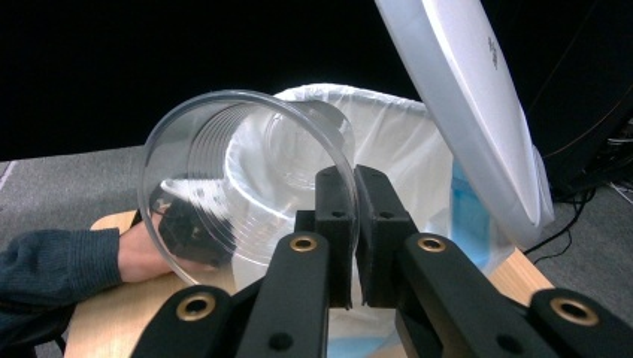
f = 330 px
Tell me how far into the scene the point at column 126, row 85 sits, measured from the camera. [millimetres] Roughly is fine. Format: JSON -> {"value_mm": 1129}
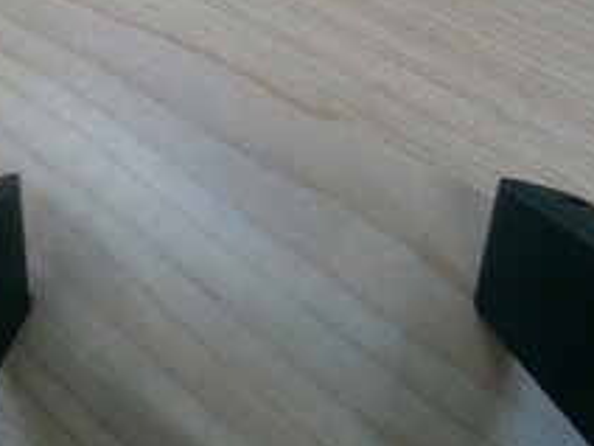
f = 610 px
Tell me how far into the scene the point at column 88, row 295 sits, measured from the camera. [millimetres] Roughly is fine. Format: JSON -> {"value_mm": 100}
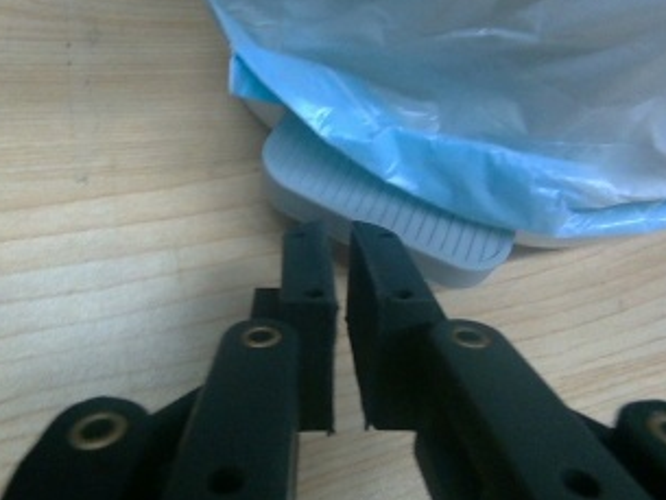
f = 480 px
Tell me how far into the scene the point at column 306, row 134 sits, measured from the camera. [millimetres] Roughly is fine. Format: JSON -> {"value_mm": 131}
